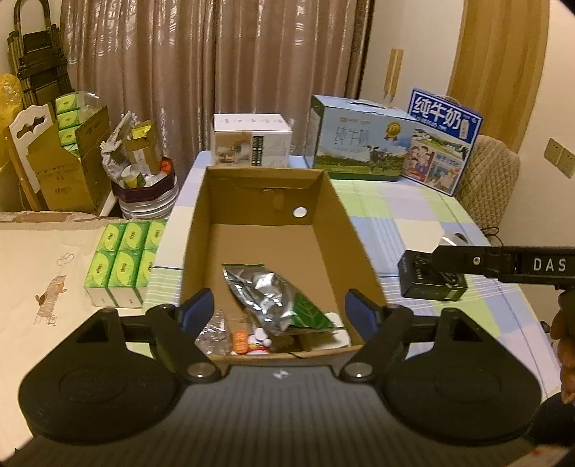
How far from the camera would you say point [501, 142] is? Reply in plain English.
Seen from the camera, point [501, 142] lies at a depth of 73.7 cm.
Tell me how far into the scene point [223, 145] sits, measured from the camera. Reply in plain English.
The distance between the lens and point [223, 145] is 58.8 cm.
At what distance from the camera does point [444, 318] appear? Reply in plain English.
The camera sees point [444, 318] at a depth of 7.9 cm.
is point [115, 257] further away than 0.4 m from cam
Yes
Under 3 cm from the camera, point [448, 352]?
No
